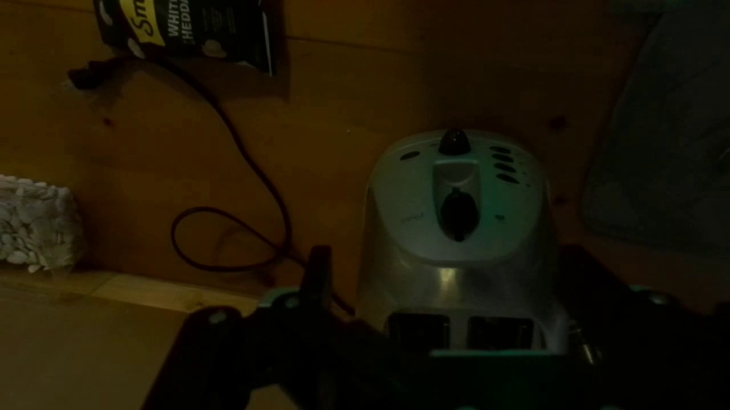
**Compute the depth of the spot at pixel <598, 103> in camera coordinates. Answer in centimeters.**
Around 35.0 cm.

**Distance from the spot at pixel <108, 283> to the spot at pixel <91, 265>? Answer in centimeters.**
Around 4.5 cm.

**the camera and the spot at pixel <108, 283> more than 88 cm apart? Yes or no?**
No.

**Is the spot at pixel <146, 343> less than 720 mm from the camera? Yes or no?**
Yes.

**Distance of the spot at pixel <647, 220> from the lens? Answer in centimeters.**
Around 39.1 cm.

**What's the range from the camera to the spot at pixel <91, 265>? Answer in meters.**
Around 0.532 m.

